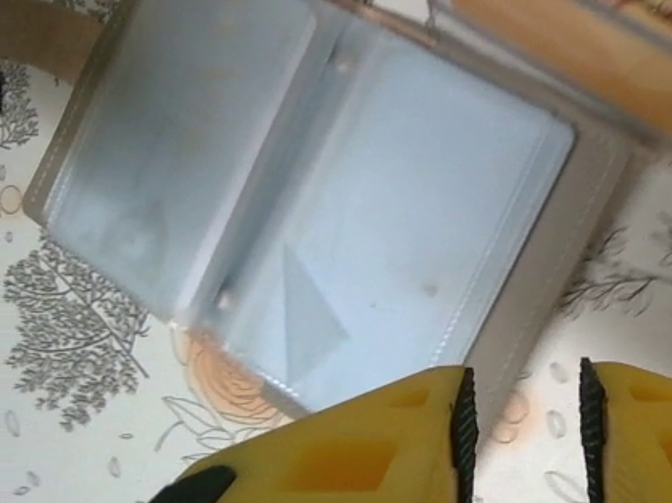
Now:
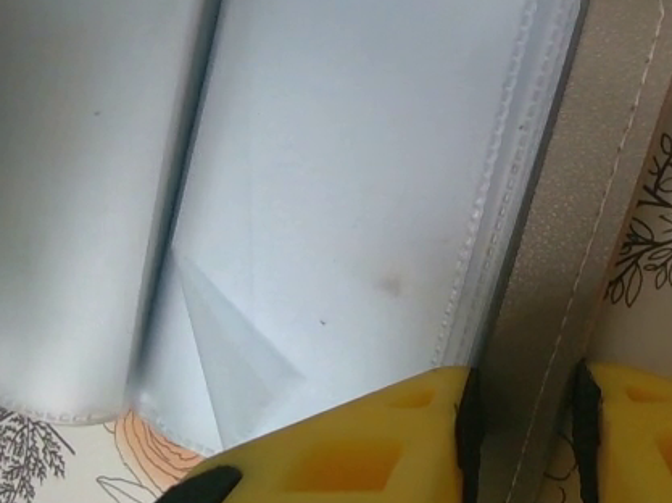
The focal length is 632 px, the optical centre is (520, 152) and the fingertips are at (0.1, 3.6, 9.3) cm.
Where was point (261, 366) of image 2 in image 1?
[325, 327]
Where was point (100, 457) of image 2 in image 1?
[170, 381]
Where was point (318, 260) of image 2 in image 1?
[378, 266]
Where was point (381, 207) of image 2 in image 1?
[426, 240]
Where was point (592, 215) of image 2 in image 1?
[555, 263]
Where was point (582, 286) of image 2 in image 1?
[543, 303]
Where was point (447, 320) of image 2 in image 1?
[459, 315]
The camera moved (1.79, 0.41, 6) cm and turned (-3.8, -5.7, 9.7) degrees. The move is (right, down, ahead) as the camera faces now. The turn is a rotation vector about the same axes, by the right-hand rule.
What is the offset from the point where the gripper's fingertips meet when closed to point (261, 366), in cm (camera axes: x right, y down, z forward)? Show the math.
In image 1: (325, 327)
Lens distortion: small
Without the rotation = (325, 327) rotated by (3.8, 5.7, -9.7) degrees = (422, 303)
Shift in x = 422 - 261 = 161 px
Pixels from centre = 422 - 520 = -98 px
Depth = (focal length · move right - pixels from centre · move ahead) / shift = (632 · 1.79 - (-98) · 6) / 161 = (1131.28 - (-588)) / 161 = 1719.28 / 161 = 10.7 cm
Right of the camera = (x - centre x) · depth / focal length = (261 - 520) · 10.7 / 632 = -4.4 cm
Down from the camera = (y - centre y) · depth / focal length = (366 - 152) · 10.7 / 632 = 3.6 cm
From the fingertips = (right, down, depth) - fingertips = (-4.4, 3.6, 10.7) - (0.1, 3.6, 9.3) = (-4.5, 0.0, 1.4) cm
Between the fingers? maybe
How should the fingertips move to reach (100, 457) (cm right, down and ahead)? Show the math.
In image 1: (170, 381)
Lens distortion: small
Without the rotation = (170, 381) rotated by (3.8, 5.7, -9.7) degrees = (291, 372)
Shift in x = 291 - 100 = 191 px
Pixels from centre = 291 - 520 = -229 px
Depth = (focal length · move right - pixels from centre · move ahead) / shift = (632 · 1.79 - (-229) · 6) / 191 = (1131.28 - (-1374)) / 191 = 2505.28 / 191 = 13.1 cm
Right of the camera = (x - centre x) · depth / focal length = (100 - 520) · 13.1 / 632 = -8.7 cm
Down from the camera = (y - centre y) · depth / focal length = (457 - 152) · 13.1 / 632 = 6.3 cm
From the fingertips = (right, down, depth) - fingertips = (-8.7, 6.3, 13.1) - (0.1, 3.6, 9.3) = (-8.8, 2.7, 3.8) cm
Between the fingers? no
